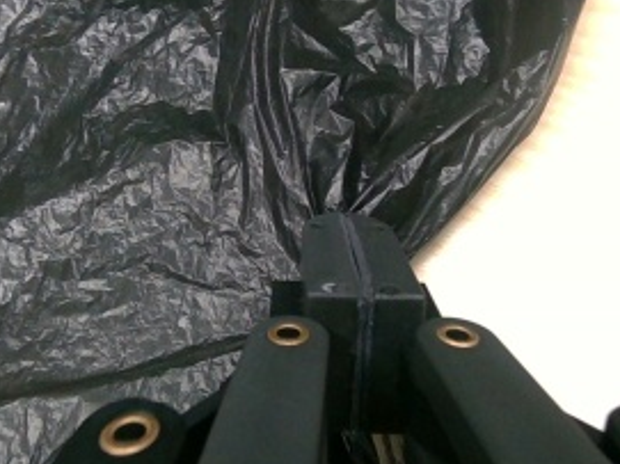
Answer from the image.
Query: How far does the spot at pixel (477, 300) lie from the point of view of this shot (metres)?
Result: Roughly 0.106 m.
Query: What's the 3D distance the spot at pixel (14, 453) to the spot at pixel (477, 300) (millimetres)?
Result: Estimated: 96 mm.
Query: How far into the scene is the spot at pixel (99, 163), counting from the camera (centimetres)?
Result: 12.5 cm, roughly.
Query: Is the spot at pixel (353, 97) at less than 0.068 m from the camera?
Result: no
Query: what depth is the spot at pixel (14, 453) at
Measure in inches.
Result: It's about 3.6 in away.
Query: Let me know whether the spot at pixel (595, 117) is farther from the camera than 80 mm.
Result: yes
